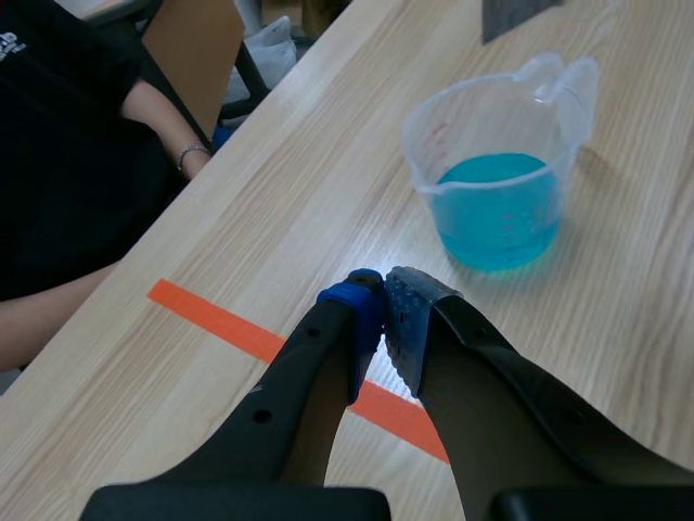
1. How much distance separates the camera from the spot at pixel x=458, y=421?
9.1 cm
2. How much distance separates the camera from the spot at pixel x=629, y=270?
24.4 cm
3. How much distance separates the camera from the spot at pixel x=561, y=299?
24.8 cm
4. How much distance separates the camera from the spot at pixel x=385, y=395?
24.7 cm
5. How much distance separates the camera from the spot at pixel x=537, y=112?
24.6 cm
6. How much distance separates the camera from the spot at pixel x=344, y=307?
10.2 cm
